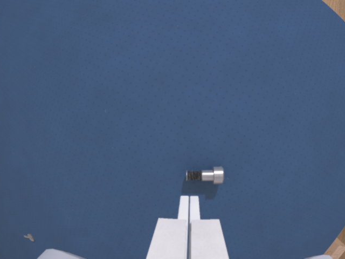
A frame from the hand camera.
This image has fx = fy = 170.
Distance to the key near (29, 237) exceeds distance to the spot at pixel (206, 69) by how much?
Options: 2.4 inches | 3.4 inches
2.4 inches
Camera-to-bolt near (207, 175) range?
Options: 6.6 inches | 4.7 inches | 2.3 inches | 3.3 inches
6.6 inches
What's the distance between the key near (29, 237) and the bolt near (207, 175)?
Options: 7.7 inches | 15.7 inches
15.7 inches
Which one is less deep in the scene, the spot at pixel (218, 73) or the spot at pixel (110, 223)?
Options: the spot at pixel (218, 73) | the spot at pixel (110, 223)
the spot at pixel (218, 73)
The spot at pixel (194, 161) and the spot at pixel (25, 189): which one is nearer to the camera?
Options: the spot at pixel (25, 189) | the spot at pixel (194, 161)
the spot at pixel (194, 161)
